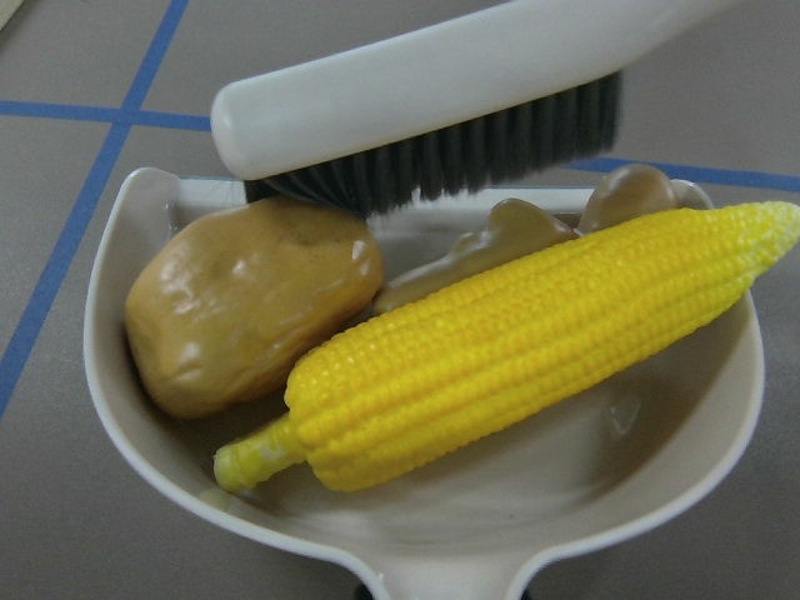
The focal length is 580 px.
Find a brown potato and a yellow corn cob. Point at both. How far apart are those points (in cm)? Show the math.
Brown potato: at (250, 301), depth ≈ 18.3 cm
Yellow corn cob: at (536, 336), depth ≈ 17.1 cm
Offset in the image plane ≈ 8.8 cm
Depth offset = 18.3 − 17.1 = 1.2 cm
Straight-line distance = √(offset in the image plane² + depth offset²) = √(8.8² + 1.2²) = 8.9 cm
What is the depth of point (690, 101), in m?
0.316
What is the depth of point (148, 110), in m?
0.303
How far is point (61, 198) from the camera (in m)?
0.274
